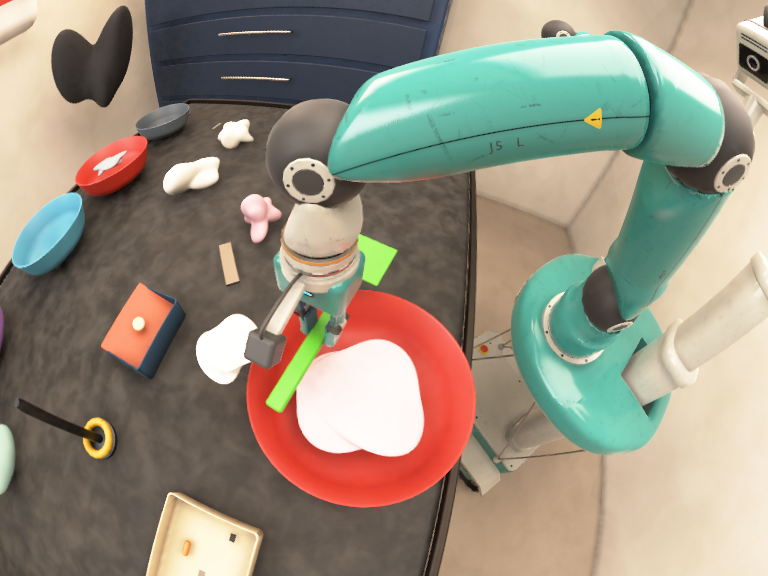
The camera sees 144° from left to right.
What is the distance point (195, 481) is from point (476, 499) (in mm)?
1108

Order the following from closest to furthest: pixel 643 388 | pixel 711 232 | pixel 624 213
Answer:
pixel 643 388 → pixel 711 232 → pixel 624 213

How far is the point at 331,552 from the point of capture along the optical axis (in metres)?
0.30

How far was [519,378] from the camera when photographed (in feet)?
3.68

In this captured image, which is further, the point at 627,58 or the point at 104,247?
the point at 104,247

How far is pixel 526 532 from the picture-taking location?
35.90 inches

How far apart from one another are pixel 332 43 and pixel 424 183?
100.8 centimetres

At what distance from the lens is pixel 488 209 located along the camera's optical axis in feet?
6.99

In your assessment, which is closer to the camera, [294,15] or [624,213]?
[294,15]

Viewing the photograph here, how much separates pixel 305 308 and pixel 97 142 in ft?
8.38

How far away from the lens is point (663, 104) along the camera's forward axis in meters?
0.09

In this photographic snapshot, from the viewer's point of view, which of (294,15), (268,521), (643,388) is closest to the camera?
(268,521)

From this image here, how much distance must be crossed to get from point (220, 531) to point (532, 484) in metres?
1.29

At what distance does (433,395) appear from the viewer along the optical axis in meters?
0.44

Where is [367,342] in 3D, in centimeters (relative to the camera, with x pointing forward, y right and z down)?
(43.5, -2.4, 7.9)

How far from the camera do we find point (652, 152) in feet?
0.37

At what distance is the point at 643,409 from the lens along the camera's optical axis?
0.50m

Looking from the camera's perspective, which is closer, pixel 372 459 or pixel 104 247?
pixel 372 459

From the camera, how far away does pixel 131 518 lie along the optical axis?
0.25 meters

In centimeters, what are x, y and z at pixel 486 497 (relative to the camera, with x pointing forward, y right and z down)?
(100.8, 42.4, 86.7)

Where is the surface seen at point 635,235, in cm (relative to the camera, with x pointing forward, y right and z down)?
(23.0, 25.3, -5.3)

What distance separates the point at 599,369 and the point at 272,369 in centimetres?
61.4

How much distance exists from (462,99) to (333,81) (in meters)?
1.55
